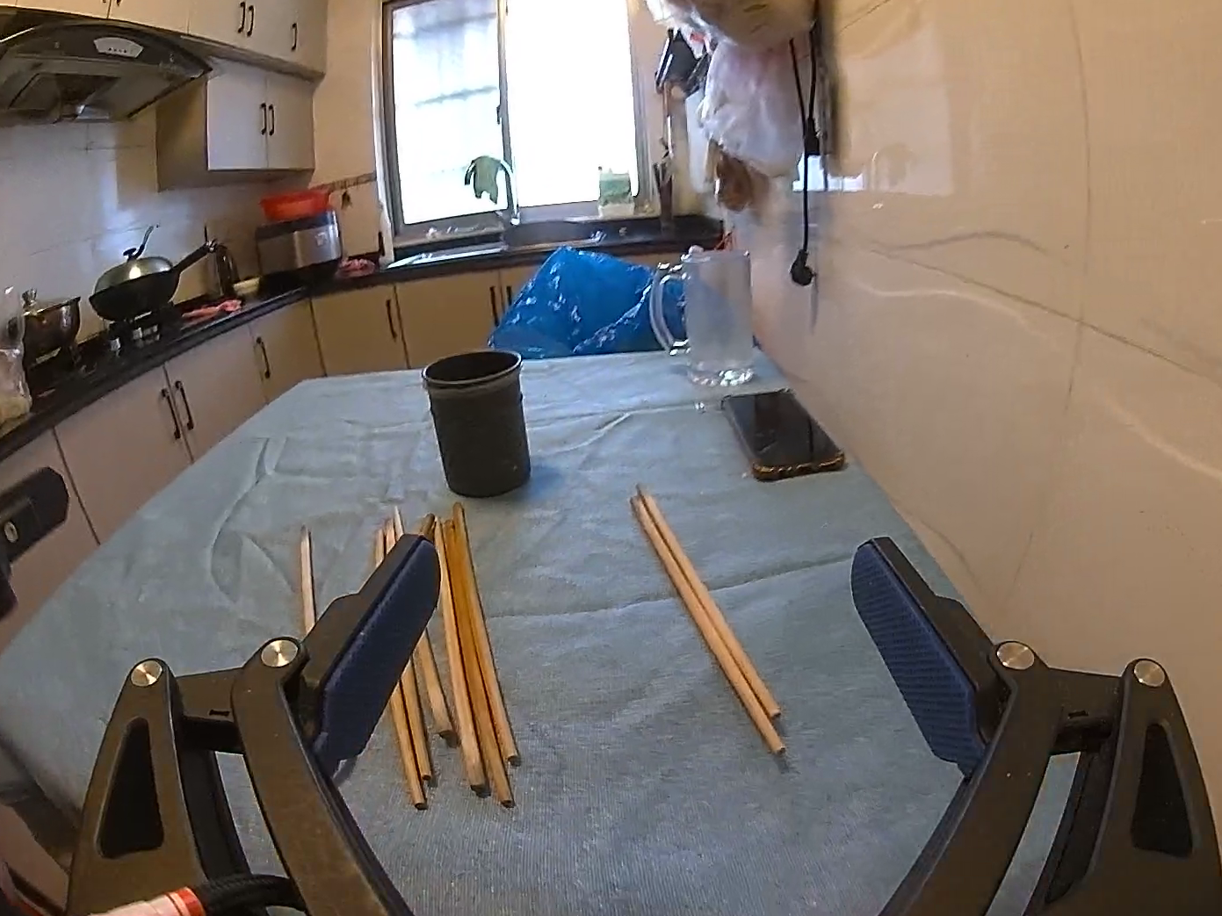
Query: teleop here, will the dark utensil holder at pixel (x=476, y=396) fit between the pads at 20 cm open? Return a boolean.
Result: true
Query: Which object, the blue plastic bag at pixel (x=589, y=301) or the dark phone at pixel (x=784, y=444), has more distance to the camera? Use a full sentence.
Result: In this photo, of the blue plastic bag at pixel (x=589, y=301) and the dark phone at pixel (x=784, y=444), the more distant one is the blue plastic bag.
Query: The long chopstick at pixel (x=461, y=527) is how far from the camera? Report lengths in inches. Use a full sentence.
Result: The estimated depth of the long chopstick at pixel (x=461, y=527) from the camera is 14.6 in.
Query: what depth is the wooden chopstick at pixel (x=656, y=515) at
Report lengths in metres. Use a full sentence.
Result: In this image, the depth of the wooden chopstick at pixel (x=656, y=515) is roughly 0.380 m.
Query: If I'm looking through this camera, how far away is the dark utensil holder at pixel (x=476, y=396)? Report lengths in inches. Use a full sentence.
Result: The range from the camera to the dark utensil holder at pixel (x=476, y=396) is 15.4 in.
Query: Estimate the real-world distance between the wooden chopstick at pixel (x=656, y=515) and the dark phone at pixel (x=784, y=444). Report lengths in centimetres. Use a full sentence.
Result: Going straight from the wooden chopstick at pixel (x=656, y=515) to the dark phone at pixel (x=784, y=444) covers 14.6 cm.
